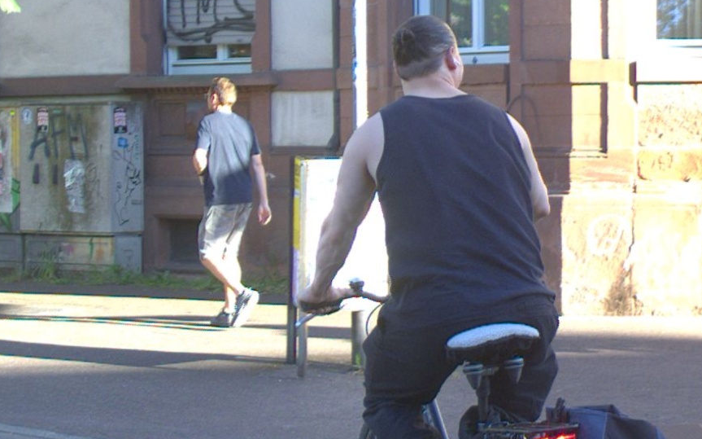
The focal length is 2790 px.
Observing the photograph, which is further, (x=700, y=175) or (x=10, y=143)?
(x=10, y=143)

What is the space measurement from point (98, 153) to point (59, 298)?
1.24 meters

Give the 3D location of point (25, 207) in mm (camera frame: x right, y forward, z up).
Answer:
(-2785, 23886, 104)

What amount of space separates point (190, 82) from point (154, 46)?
455mm

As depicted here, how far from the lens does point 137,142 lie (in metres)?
22.9

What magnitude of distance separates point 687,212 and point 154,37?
6187mm

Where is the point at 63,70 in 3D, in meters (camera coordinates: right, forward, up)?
(-2.51, 24.31, 1.29)

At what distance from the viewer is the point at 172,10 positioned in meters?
23.3

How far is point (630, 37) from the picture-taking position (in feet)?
63.1

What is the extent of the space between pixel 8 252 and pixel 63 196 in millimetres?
878

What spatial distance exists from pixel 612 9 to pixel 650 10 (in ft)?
0.88

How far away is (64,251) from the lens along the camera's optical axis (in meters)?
23.6

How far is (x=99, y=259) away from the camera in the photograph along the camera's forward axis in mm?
23338

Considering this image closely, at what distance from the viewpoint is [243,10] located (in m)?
23.0

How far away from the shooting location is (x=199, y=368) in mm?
17484

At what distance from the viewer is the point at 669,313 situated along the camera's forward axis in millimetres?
19058

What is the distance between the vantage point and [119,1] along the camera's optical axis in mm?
23826

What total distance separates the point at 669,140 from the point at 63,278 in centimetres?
655

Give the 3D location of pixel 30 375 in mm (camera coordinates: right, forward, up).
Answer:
(-1979, 17218, -956)
